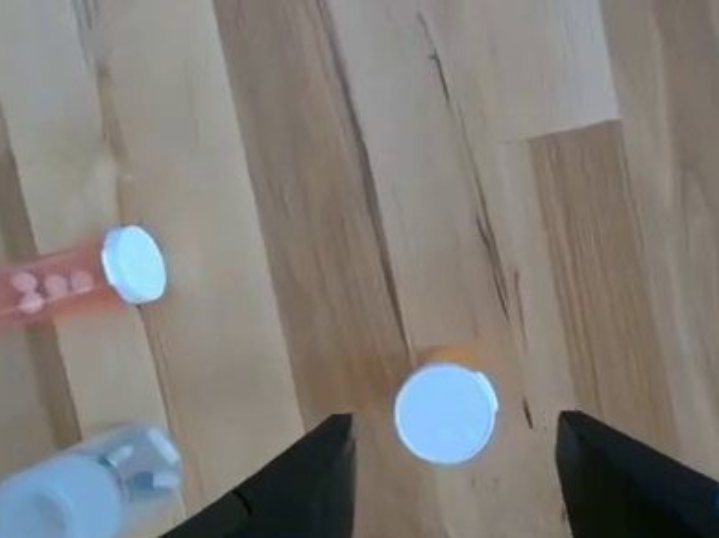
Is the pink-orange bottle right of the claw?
No.
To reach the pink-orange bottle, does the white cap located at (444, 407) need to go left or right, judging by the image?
Left.
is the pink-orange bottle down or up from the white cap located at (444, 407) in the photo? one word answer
Up.
